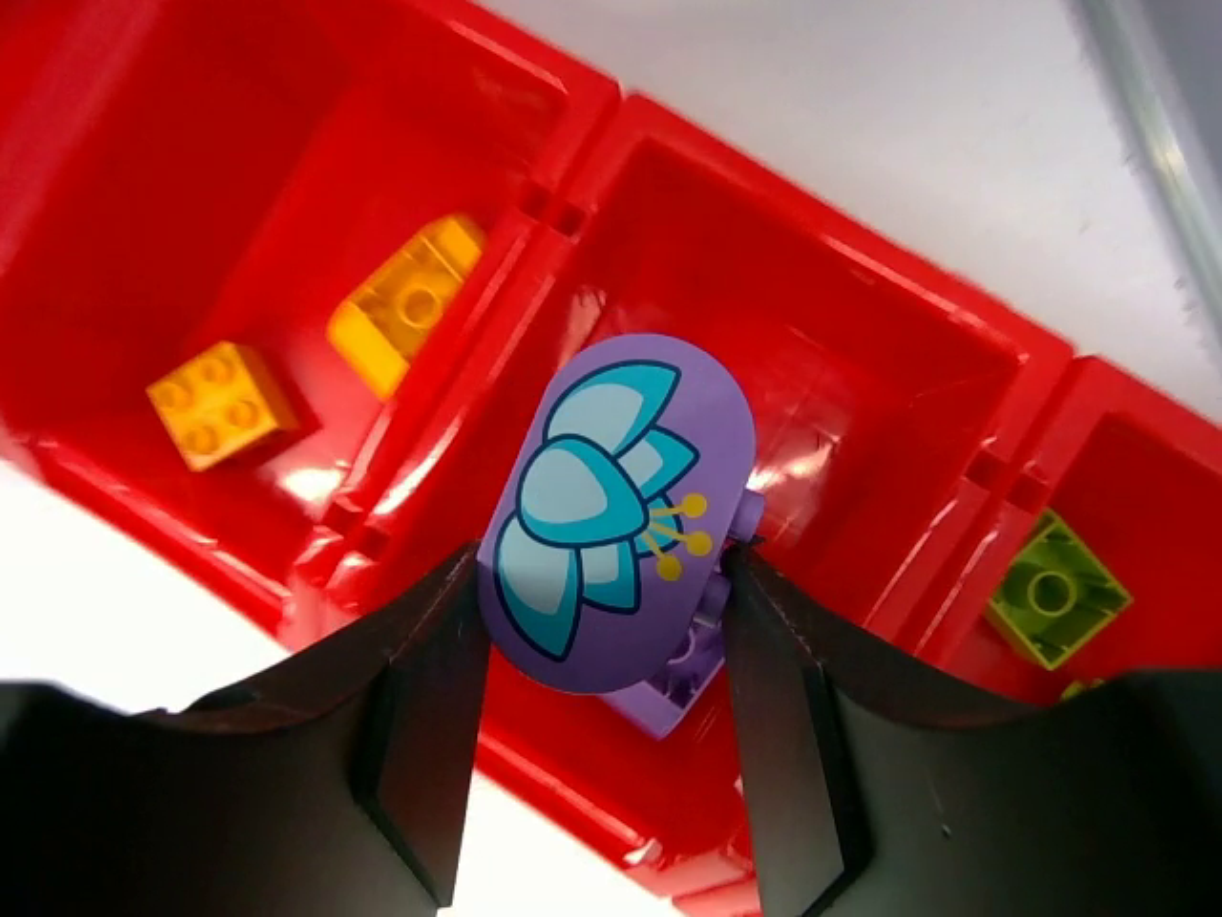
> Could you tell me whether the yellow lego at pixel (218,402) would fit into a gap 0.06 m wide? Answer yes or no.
yes
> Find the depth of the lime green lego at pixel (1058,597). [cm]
about 21.6 cm
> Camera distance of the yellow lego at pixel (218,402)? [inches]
about 9.3 in
